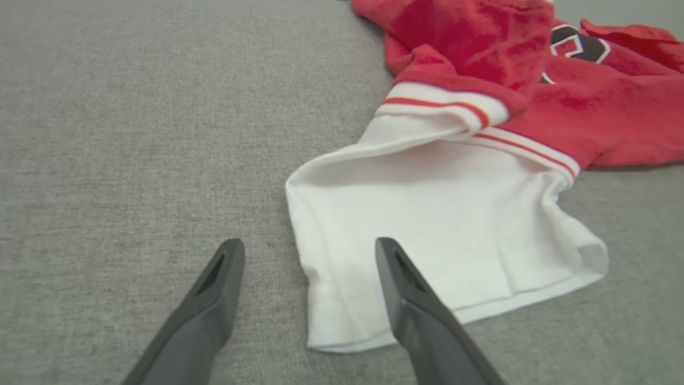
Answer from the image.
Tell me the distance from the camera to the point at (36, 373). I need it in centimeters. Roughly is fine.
7
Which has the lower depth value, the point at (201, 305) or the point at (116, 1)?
point at (201, 305)
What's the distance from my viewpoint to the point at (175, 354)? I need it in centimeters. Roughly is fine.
6
